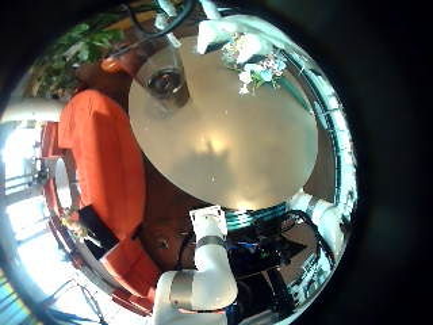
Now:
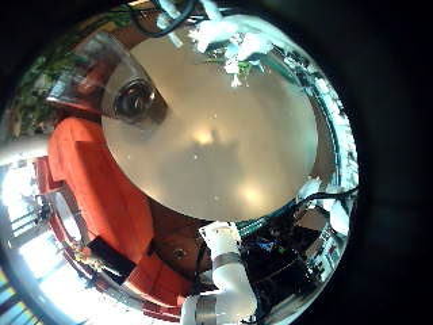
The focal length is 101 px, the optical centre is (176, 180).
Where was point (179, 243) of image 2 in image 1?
[164, 233]
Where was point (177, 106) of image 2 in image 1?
[197, 98]
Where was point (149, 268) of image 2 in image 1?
[129, 252]
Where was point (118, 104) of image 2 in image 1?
[152, 81]
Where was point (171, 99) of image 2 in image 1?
[193, 92]
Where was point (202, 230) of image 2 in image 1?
[192, 214]
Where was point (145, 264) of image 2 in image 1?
[127, 247]
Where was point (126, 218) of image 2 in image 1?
[121, 194]
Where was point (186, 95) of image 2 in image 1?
[206, 91]
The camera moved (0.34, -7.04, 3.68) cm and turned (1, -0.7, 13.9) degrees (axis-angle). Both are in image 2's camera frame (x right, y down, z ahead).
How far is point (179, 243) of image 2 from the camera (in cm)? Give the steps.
Match in image 1: (164, 233)
Lens distortion: too large to triangulate
Depth by eye ≈ 118.4 cm
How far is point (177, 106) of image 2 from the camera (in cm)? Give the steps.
Match in image 1: (197, 98)
Lens distortion: too large to triangulate
Depth by eye ≈ 23.9 cm
